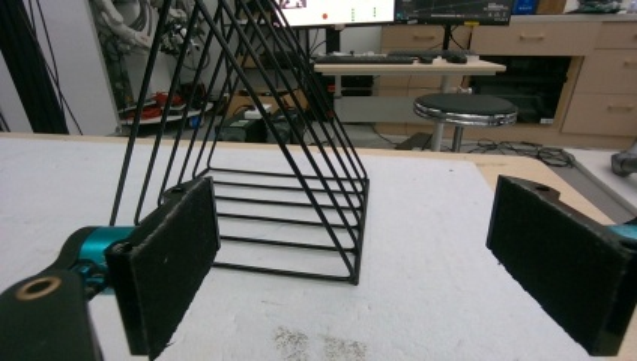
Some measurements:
The estimated distance from the surface at (x=284, y=251) to the thin-rod rack at (x=286, y=196) is 0.09 metres.
The estimated distance from the surface at (x=619, y=47) to the surface at (x=559, y=333) is 2.66 metres.
The estimated distance from the surface at (x=484, y=63) to the surface at (x=613, y=44) is 1.29 metres.
The estimated distance from the surface at (x=114, y=30) to the surface at (x=452, y=77) is 2.42 metres.
The surface at (x=114, y=30) appears at a camera distance of 2.33 metres.
The camera is separated from the thin-rod rack at (x=286, y=196) by 0.33 metres.
From the lens, the surface at (x=452, y=77) is about 2.24 metres away.
Seen from the camera, the surface at (x=613, y=44) lies at a depth of 2.00 metres.
